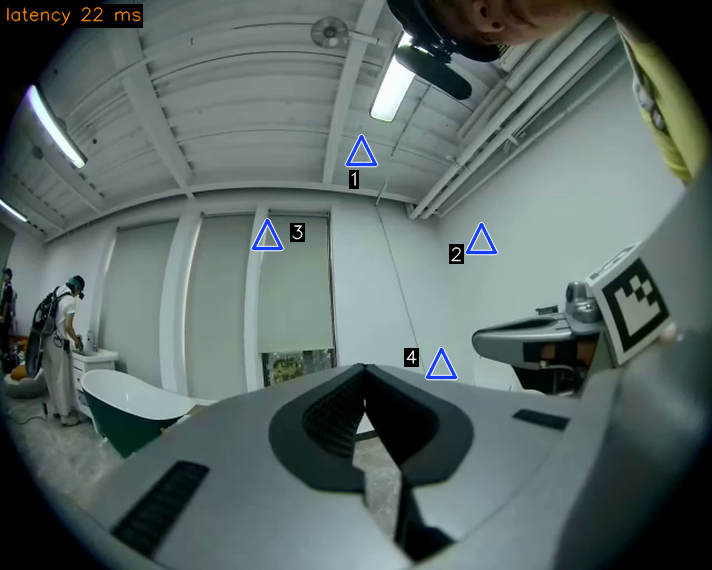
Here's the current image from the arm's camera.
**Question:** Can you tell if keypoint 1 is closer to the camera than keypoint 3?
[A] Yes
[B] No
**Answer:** A

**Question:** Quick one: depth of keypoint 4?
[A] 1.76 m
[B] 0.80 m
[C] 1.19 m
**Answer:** A

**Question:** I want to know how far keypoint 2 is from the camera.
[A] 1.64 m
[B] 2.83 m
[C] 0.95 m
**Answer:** A

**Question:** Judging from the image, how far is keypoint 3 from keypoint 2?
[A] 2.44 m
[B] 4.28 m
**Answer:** A

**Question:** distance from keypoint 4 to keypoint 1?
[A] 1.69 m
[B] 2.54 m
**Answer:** B

